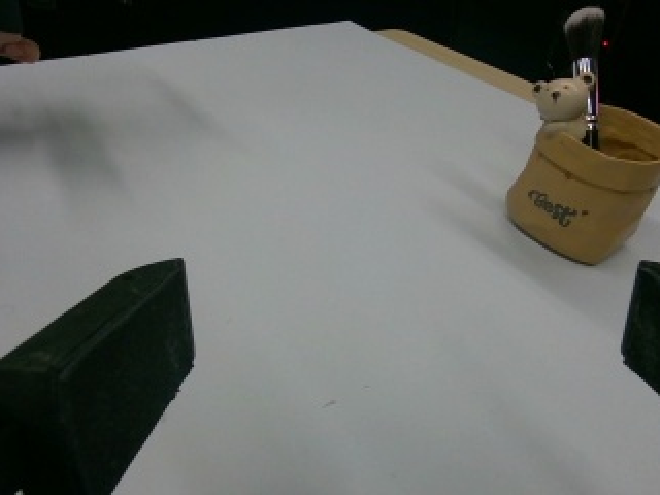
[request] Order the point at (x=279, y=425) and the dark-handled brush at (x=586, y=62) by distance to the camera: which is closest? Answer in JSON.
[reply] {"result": "point at (x=279, y=425)"}
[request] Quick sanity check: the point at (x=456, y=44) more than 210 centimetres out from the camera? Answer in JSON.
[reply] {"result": false}
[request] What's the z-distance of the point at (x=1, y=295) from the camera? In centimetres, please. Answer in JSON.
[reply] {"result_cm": 26.2}
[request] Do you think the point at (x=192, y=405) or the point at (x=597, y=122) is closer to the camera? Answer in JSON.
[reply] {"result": "point at (x=192, y=405)"}
